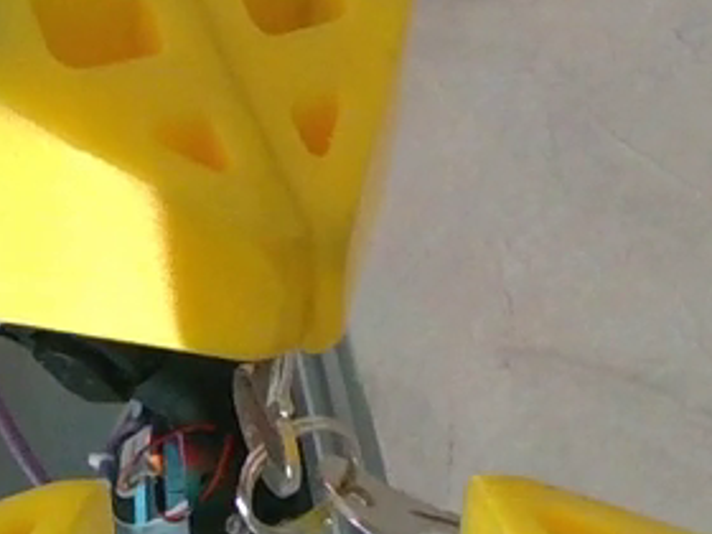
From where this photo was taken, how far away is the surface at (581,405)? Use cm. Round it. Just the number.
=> 41
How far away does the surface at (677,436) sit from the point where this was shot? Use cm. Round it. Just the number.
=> 38
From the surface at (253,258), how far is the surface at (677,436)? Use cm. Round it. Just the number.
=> 33
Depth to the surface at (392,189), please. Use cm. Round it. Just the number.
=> 55
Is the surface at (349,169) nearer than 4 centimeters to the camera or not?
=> no
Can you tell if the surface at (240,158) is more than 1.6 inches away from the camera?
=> yes
